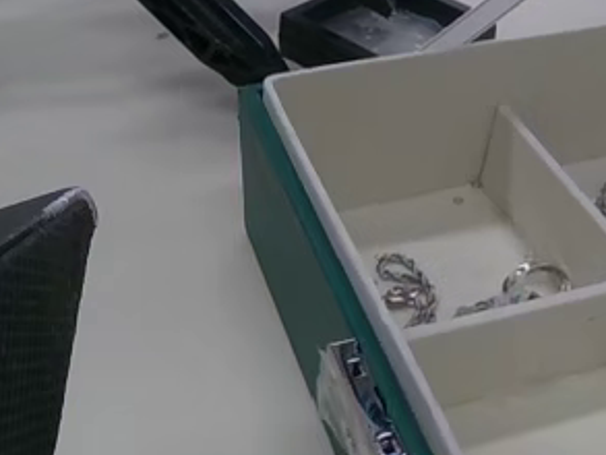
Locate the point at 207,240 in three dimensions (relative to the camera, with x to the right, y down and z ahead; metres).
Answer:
(-0.032, 0.004, 0.272)

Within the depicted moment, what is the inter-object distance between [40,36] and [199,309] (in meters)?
0.174

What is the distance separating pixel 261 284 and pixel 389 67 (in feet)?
0.260

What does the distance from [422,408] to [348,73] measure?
11.2 cm

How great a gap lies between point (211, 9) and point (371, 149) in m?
0.082

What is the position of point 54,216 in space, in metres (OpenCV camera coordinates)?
(-0.027, -0.001, 0.089)

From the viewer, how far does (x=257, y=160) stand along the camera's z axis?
0.226m

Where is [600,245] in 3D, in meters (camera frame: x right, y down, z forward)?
(0.084, 0.005, 0.229)

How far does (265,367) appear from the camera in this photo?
23.8 cm

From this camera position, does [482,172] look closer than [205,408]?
No

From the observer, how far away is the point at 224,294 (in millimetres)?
257

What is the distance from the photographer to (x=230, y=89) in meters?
0.329

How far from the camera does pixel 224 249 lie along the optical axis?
0.888 feet

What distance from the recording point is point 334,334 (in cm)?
18.8

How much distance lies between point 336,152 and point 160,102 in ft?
0.326

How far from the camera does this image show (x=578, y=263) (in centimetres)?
24.1

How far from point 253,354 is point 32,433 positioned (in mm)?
160

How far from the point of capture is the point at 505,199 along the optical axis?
27.3 cm

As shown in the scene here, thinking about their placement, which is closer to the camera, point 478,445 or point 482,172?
point 478,445

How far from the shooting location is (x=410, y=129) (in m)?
0.258
